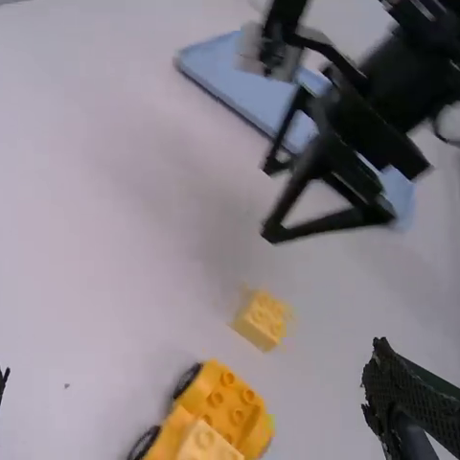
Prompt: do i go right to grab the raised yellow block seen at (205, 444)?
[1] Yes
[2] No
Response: [1] Yes

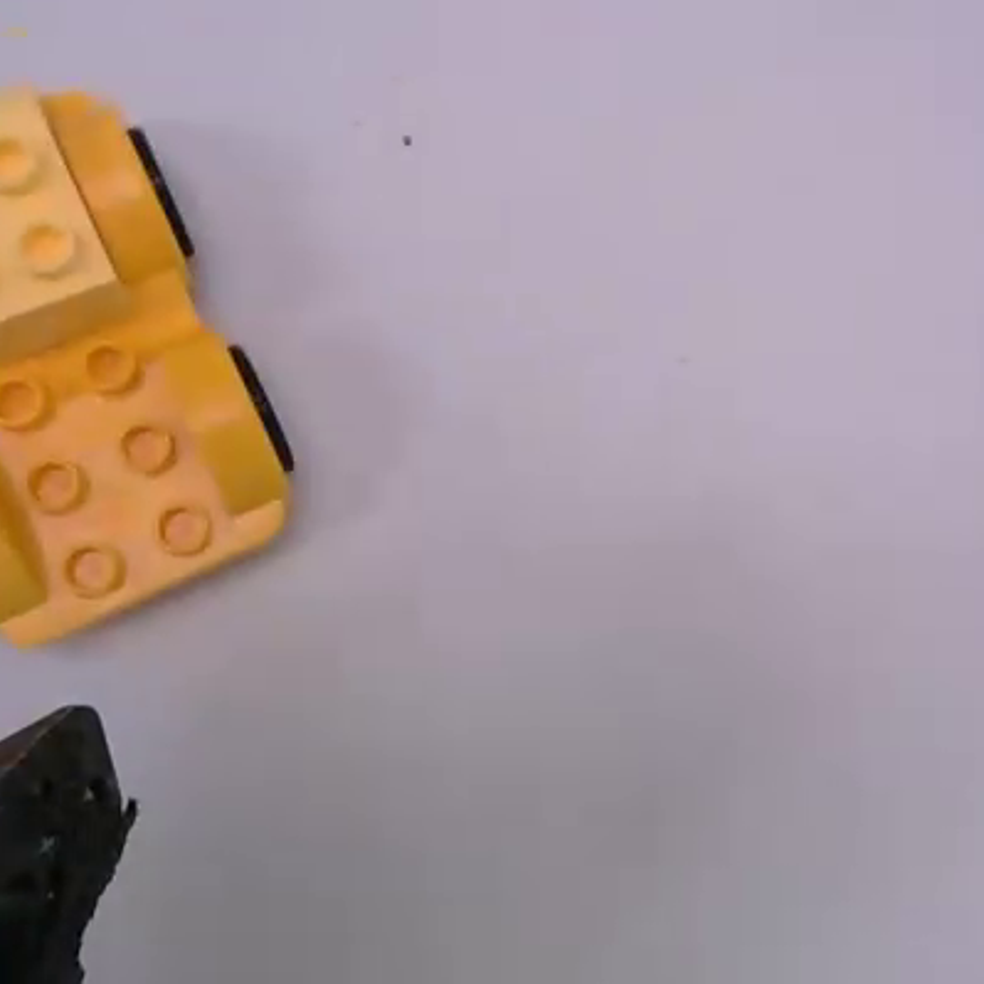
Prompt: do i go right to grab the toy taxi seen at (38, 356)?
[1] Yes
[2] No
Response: [2] No

